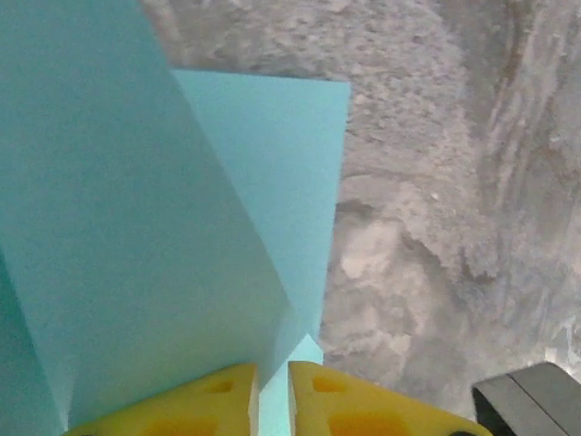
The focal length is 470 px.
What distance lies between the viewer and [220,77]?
7.1cm

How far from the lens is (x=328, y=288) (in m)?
0.113

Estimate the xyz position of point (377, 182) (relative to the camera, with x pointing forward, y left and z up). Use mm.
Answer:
(116, -21, 9)

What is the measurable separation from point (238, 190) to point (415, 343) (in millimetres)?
105

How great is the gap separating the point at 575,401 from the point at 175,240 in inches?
4.21

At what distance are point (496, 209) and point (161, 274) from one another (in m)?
0.143

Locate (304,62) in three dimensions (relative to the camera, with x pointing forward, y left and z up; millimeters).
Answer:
(89, -3, 30)

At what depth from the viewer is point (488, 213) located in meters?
0.170

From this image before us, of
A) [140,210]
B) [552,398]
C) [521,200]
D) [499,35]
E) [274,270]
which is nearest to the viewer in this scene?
[140,210]

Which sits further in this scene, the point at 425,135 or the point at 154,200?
the point at 425,135

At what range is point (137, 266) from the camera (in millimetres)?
64

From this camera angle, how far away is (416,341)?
0.508 ft

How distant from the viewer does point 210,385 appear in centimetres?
7.9

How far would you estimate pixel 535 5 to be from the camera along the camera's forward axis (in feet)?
0.506

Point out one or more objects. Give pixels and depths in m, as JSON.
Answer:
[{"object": "paper", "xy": [116, 223], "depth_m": 0.060}]

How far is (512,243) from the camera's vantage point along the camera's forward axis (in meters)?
0.195

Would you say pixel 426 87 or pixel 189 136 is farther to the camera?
pixel 426 87

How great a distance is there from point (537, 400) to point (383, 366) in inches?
1.62
